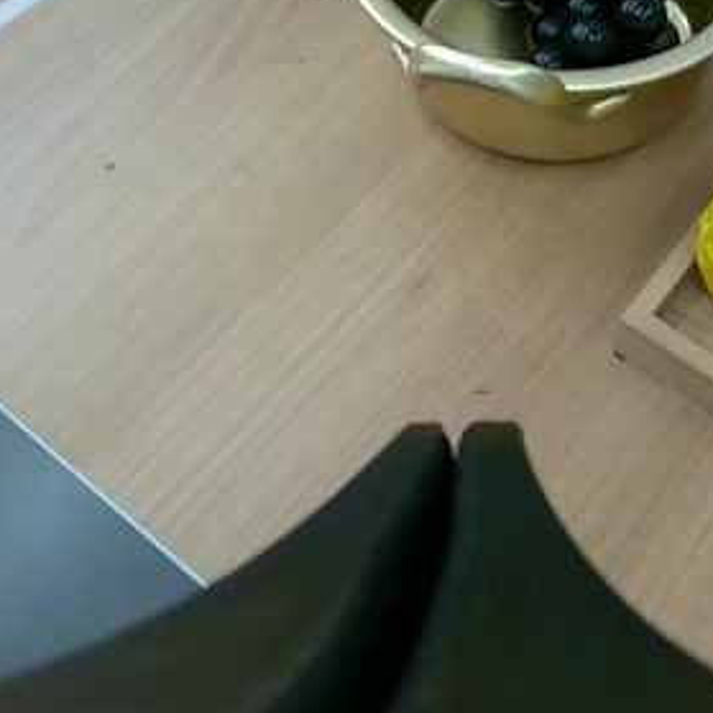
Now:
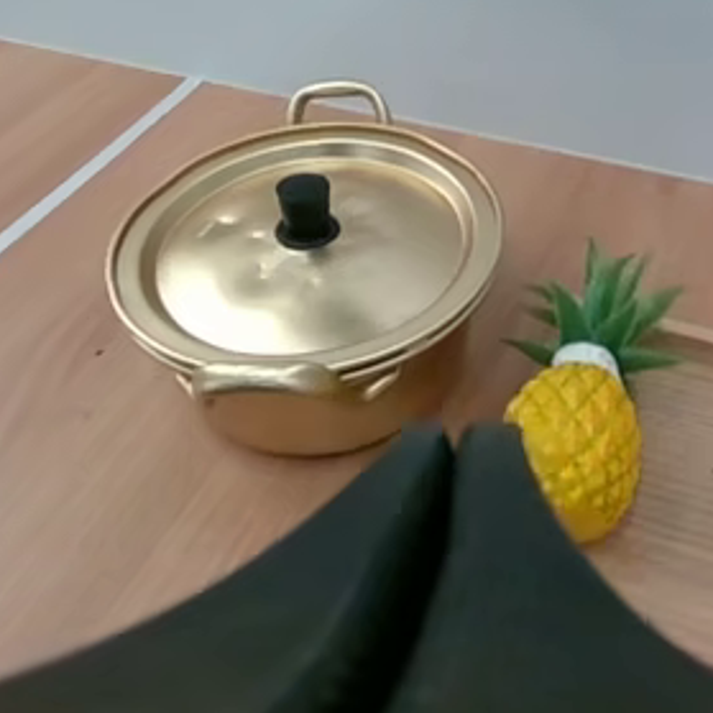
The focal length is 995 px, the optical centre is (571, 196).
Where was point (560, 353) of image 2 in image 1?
out of view
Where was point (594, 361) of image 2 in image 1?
out of view
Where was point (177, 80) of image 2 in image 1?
out of view
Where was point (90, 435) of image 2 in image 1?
[302, 82]
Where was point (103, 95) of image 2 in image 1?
out of view
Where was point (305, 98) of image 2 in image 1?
out of view
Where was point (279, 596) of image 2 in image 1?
on the gripper
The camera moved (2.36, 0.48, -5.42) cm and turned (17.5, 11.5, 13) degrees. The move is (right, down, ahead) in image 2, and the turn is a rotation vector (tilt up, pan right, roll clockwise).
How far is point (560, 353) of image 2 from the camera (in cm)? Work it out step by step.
In image 1: out of view, so can't triangulate
Depth ≈ 40.7 cm
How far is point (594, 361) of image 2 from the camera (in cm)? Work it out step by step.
In image 1: out of view, so can't triangulate
Depth ≈ 40.1 cm
